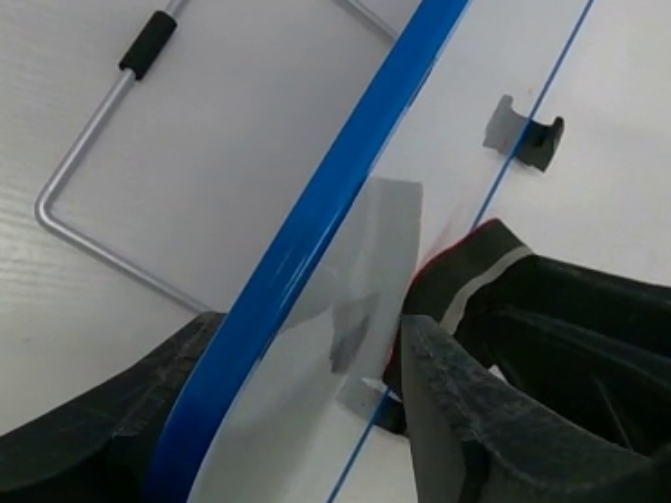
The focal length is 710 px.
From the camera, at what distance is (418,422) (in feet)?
0.411

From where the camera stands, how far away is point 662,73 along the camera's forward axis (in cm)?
39.1

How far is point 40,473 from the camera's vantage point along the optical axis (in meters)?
0.068

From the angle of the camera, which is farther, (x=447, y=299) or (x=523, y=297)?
(x=523, y=297)

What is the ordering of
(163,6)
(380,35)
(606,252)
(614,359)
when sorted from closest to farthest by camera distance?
(614,359) → (163,6) → (380,35) → (606,252)

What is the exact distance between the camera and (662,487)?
3.9 cm

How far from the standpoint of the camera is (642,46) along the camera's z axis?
38.7 cm

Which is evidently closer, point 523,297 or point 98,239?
point 523,297

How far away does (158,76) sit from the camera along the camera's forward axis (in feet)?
0.901

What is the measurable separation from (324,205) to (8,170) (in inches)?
7.82

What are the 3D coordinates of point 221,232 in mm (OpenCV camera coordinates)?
(-45, -7, 280)

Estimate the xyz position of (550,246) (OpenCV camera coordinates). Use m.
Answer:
(0.106, -0.002, 0.347)

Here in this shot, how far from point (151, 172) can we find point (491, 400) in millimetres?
205

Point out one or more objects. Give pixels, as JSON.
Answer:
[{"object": "wire stand", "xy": [149, 42]}]

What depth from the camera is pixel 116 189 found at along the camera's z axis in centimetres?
26.5

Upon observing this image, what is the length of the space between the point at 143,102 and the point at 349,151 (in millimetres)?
200

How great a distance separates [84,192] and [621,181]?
26.8cm

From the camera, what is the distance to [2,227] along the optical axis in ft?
0.813
